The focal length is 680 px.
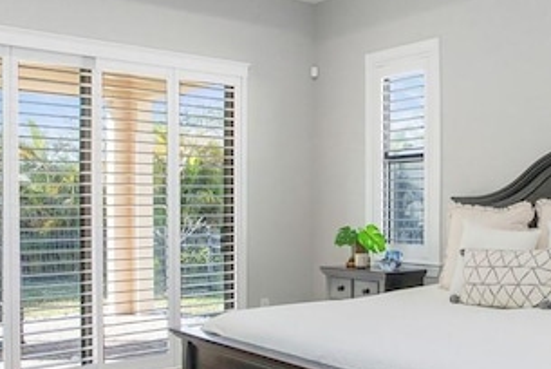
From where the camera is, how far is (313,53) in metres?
6.10

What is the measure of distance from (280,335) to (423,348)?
28.2 inches

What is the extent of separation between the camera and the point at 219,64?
18.1 ft

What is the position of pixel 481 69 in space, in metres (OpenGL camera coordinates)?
(1.40, 0.78, -4.56)

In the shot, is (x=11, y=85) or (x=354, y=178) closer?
(x=11, y=85)

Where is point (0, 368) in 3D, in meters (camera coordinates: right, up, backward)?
(-1.72, -1.17, -4.54)

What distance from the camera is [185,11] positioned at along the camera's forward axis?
17.6 ft

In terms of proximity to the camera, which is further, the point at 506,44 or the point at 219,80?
the point at 219,80

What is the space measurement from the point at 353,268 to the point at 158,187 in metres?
1.56

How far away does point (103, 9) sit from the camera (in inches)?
197

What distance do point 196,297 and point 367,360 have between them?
3101mm

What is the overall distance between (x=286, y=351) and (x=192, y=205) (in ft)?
8.82

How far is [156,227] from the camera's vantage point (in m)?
5.16

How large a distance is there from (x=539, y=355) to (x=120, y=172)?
11.6 ft

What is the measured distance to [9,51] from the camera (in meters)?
4.67

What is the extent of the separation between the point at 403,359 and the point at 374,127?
3.35 m

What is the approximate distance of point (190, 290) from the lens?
5331mm

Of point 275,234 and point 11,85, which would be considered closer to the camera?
point 11,85

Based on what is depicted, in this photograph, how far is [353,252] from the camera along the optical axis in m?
5.03

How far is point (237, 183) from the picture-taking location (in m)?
5.60

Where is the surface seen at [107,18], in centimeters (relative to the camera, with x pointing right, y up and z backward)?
(-115, 115, -503)
